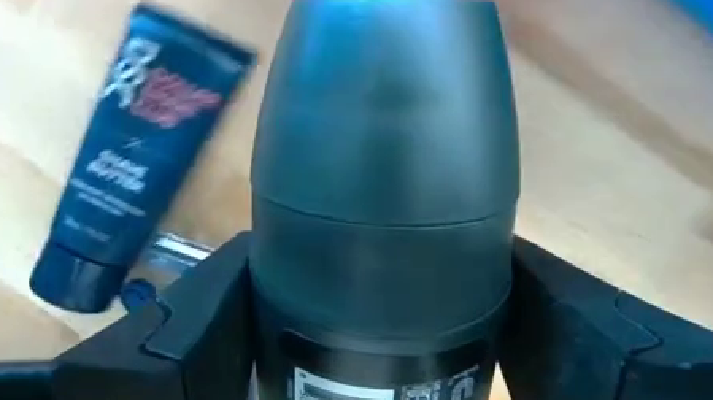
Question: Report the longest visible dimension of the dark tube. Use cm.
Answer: Measured along its longest side, the dark tube is about 10.4 cm.

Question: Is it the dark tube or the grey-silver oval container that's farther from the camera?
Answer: Given the dark tube and the grey-silver oval container, the farther one from the lens is the dark tube.

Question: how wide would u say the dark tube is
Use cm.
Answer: From the image, the width of the dark tube is estimated at 3.6 cm.

